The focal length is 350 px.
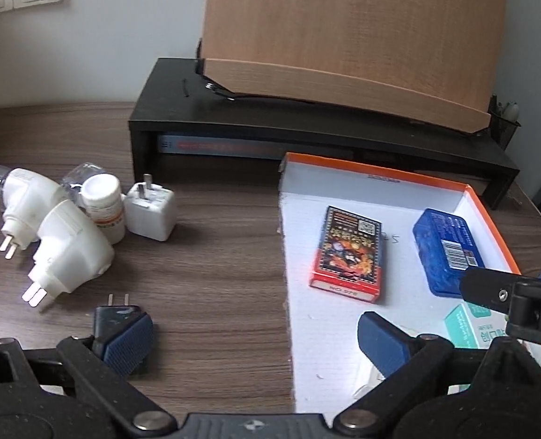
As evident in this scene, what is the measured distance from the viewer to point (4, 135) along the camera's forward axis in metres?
0.379

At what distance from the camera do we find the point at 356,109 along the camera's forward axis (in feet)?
1.255

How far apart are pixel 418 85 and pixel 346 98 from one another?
105 millimetres

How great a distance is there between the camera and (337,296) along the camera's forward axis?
0.929 feet

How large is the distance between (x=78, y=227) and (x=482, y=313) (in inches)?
13.02

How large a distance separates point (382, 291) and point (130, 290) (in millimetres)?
213

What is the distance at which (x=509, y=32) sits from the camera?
45.7cm

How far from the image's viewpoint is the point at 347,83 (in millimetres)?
358

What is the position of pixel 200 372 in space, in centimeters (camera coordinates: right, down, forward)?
(-4.7, 10.4, 21.8)

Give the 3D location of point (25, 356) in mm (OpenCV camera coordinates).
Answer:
(-67, 37, 73)

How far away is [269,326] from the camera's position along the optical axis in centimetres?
25.5

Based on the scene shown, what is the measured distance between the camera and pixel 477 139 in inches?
16.59

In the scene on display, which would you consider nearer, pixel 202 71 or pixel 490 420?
pixel 490 420

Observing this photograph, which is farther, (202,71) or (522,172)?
(522,172)

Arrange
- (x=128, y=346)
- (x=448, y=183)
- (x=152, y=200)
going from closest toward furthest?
1. (x=128, y=346)
2. (x=152, y=200)
3. (x=448, y=183)

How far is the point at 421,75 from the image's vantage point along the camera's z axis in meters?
0.376

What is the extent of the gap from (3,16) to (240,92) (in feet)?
1.348

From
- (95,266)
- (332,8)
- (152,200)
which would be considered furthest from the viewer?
(332,8)

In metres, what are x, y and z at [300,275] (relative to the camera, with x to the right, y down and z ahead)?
(0.025, 0.048, 0.293)

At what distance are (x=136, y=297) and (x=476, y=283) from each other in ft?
0.755

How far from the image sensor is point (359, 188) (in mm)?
369

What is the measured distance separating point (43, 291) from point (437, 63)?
1.574 ft

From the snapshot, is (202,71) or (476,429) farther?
(202,71)
